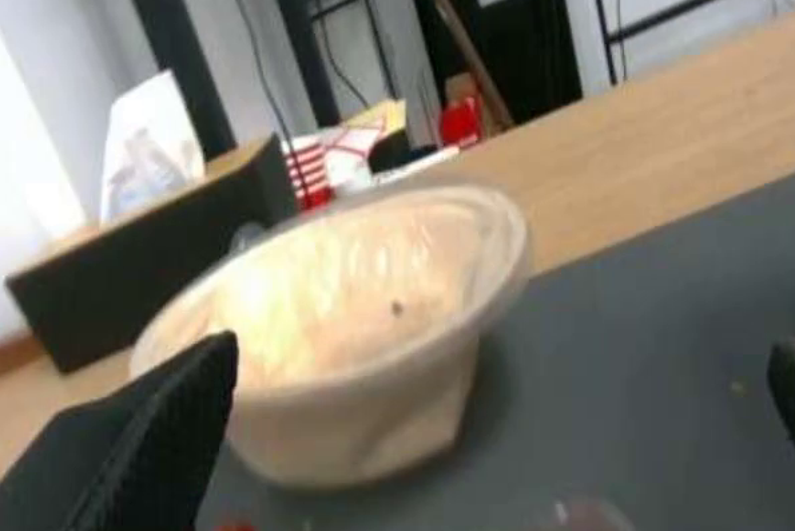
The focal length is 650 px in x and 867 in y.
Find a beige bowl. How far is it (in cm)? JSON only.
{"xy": [357, 310], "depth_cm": 36.6}
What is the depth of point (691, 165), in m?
0.418
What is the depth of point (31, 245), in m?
0.600
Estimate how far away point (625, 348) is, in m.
0.311
